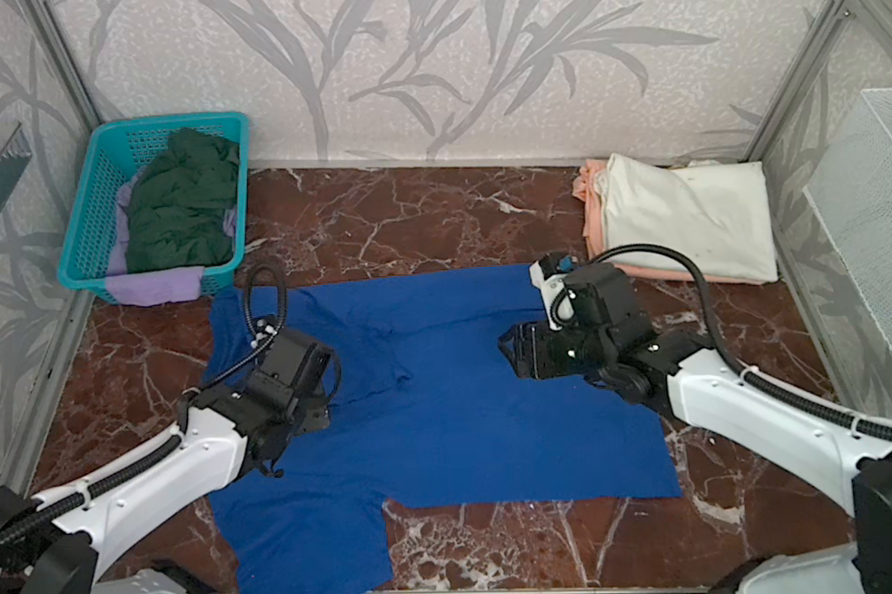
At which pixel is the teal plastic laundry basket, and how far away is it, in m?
(113, 149), 1.177 m
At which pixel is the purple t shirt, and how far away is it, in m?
(146, 288), 0.945 m
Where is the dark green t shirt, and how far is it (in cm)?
(181, 202), 108.7 cm
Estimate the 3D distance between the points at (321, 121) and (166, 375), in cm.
51.4
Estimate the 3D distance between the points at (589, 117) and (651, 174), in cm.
15.8
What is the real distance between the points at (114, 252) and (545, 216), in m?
0.724
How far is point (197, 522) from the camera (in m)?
0.841
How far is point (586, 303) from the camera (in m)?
0.702
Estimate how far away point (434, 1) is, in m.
1.038
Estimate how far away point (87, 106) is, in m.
1.139
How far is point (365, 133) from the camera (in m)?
1.235
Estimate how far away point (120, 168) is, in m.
1.181
